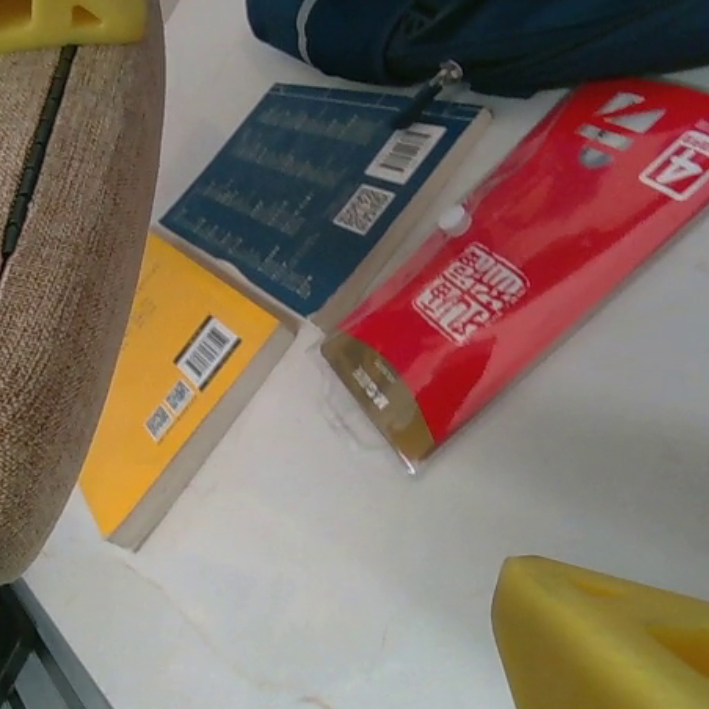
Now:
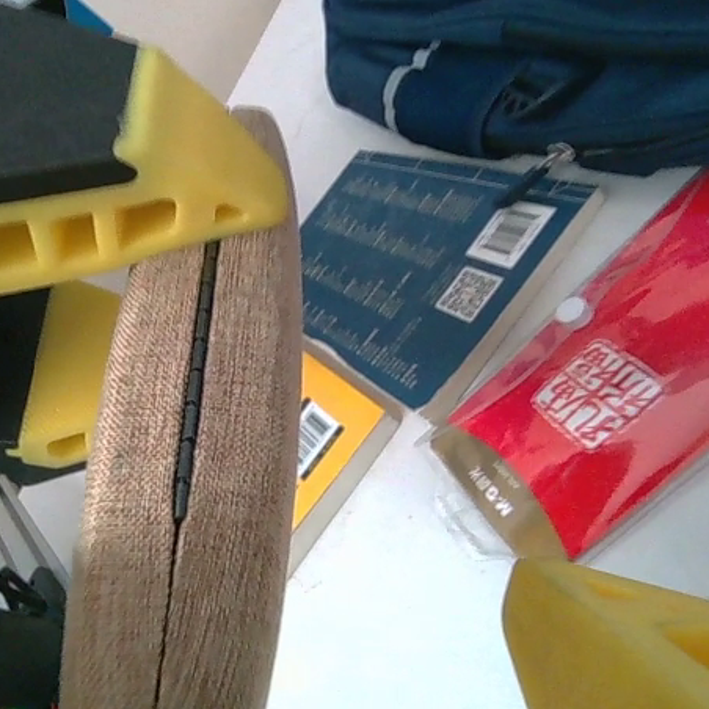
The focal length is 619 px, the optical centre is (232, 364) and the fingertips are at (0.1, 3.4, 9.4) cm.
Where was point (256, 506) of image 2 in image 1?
[80, 253]
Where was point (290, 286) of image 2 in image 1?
[141, 96]
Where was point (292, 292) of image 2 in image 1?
[142, 102]
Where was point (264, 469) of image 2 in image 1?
[91, 227]
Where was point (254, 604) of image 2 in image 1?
[69, 325]
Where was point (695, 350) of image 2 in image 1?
[557, 248]
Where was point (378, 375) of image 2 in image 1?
[277, 289]
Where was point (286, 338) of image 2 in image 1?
[128, 133]
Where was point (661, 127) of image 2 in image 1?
[538, 41]
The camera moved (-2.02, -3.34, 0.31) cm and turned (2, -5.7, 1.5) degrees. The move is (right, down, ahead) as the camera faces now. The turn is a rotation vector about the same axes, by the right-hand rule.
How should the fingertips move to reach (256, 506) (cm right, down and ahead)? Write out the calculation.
Match in image 1: (80, 253)
Lens distortion: small
Corrected for the turn = (80, 253) rotated by (-2, 5.7, -1.5) degrees = (142, 280)
Shift in y = 280 - 506 = -226 px
Pixels from centre = 280 - 364 = -84 px
Depth = (focal length × move down - pixels from centre × move ahead) / shift = (619 × (-3.34) - (-84) × 0.31) / (-226) = (-2067.46 - (-26.04)) / (-226) = -2041.42 / (-226) = 9.0 cm
Right of the camera = (x - centre x) × depth / focal length = (256 - 232) × 9.0 / 619 = 0.3 cm
Down from the camera = (y - centre y) × depth / focal length = (506 - 364) × 9.0 / 619 = 2.1 cm
Offset = (right, down, depth) - fingertips = (0.3, 2.1, 9.0) - (0.1, 3.4, 9.4) = (0.2, -1.3, -0.4) cm
Between the fingers? maybe
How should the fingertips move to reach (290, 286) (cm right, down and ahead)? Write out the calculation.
Match in image 1: (141, 96)
Lens distortion: small
Corrected for the turn = (141, 96) rotated by (-2, 5.7, -1.5) degrees = (198, 125)
Shift in y = 125 - 286 = -161 px
Pixels from centre = 125 - 364 = -239 px
Depth = (focal length × move down - pixels from centre × move ahead) / shift = (619 × (-3.34) - (-239) × 0.31) / (-161) = (-2067.46 - (-74.09)) / (-161) = -1993.37 / (-161) = 12.4 cm
Right of the camera = (x - centre x) × depth / focal length = (290 - 232) × 12.4 / 619 = 1.2 cm
Down from the camera = (y - centre y) × depth / focal length = (286 - 364) × 12.4 / 619 = -1.6 cm
Offset = (right, down, depth) - fingertips = (1.2, -1.6, 12.4) - (0.1, 3.4, 9.4) = (1.1, -5.0, 3.0) cm
Between the fingers? no
